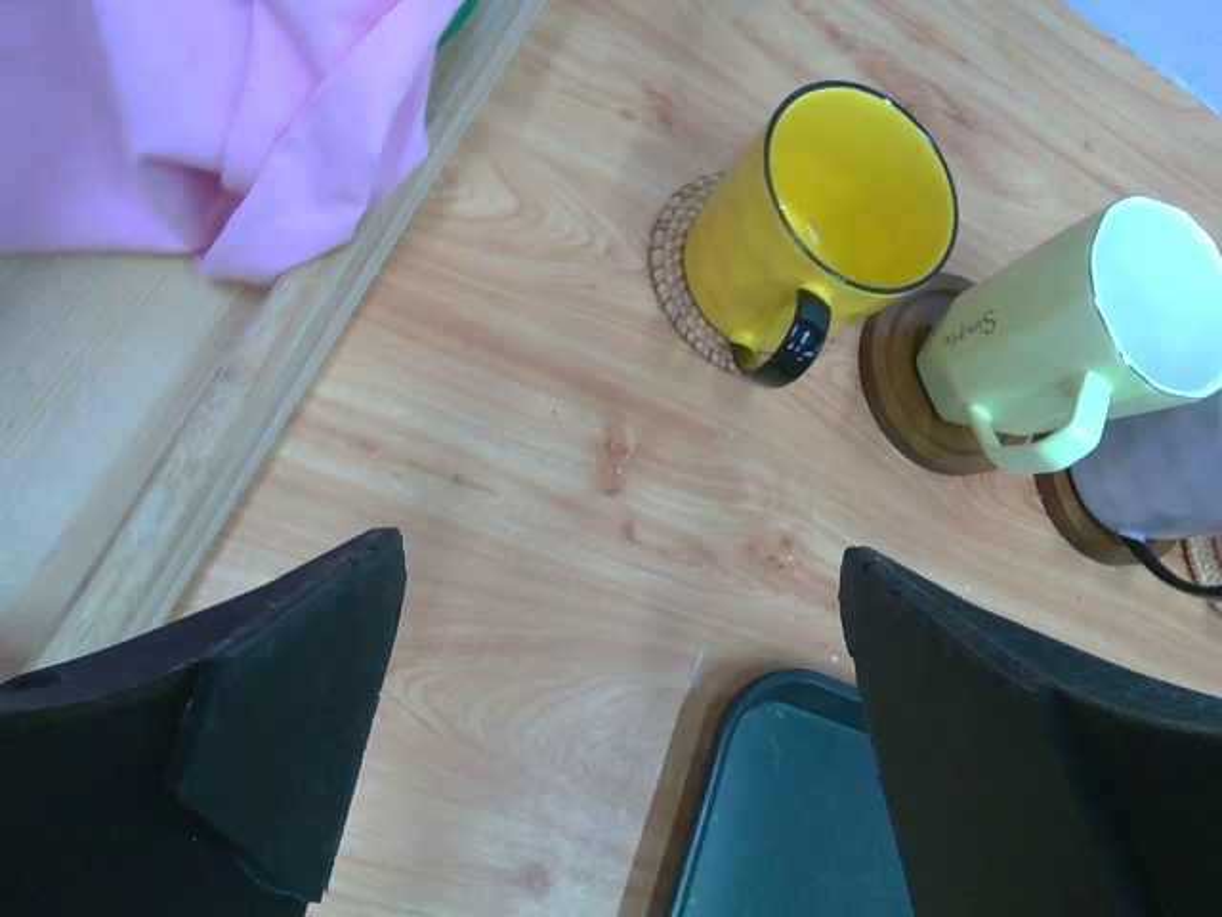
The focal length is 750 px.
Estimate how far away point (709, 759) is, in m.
0.299
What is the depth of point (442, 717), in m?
0.285
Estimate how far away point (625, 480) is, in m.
0.329
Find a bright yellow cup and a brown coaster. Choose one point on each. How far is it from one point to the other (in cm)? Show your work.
Bright yellow cup: at (833, 218), depth: about 35.1 cm
Brown coaster: at (673, 224), depth: about 35.6 cm
Difference in the image plane: about 7.6 cm
Depth difference = 35.6 - 35.1 = 0.5 cm
Total distance = sqrt(difference in the image plane^2 + depth difference^2) = sqrt(7.6^2 + 0.5^2) = 7.6 cm
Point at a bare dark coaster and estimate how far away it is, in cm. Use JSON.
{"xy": [944, 447], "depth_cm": 37.9}
